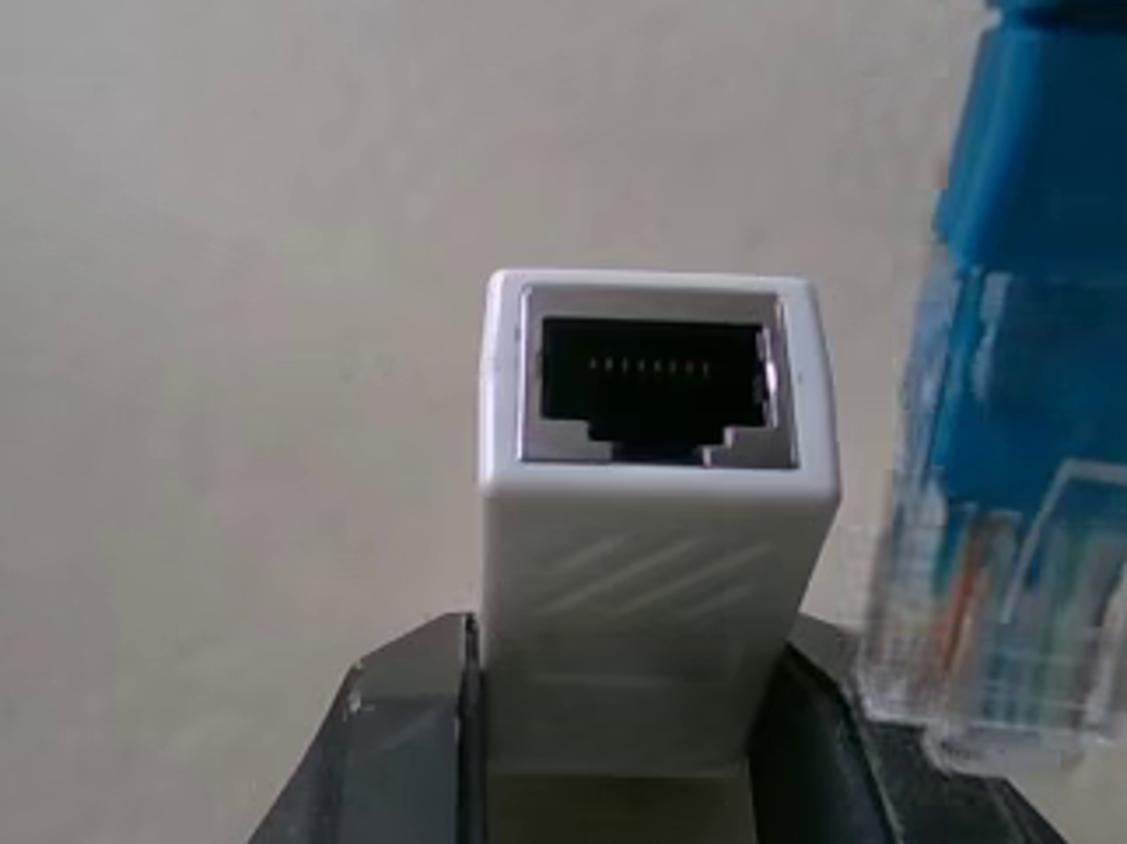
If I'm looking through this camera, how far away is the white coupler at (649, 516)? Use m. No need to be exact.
The white coupler at (649, 516) sits about 0.08 m away.

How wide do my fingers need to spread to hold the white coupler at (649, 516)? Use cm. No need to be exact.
2 cm, roughly.

